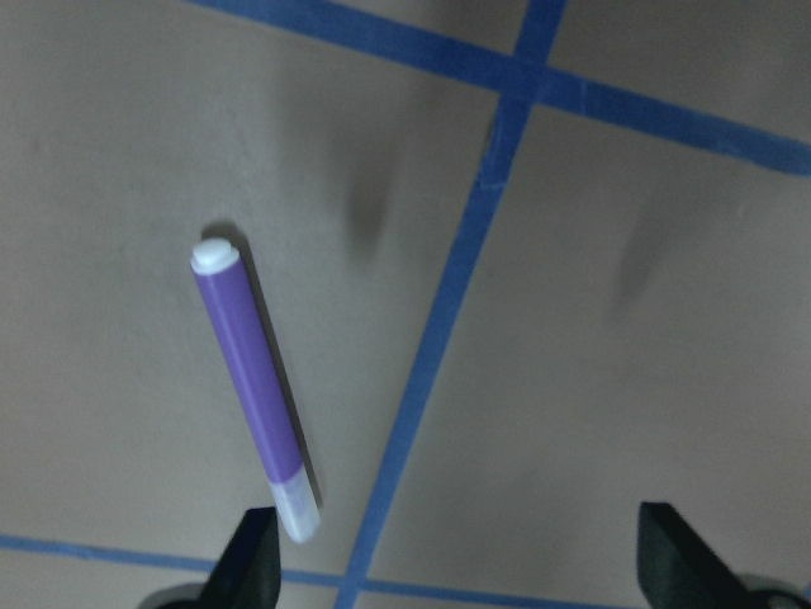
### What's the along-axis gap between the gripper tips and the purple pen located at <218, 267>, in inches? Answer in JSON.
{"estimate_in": 1.1}

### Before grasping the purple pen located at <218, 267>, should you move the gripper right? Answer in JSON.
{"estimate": false}

